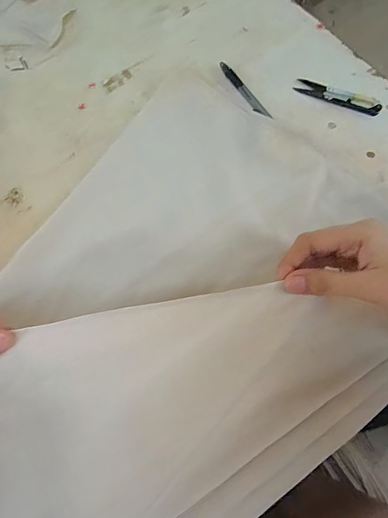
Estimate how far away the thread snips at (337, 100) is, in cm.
42.9
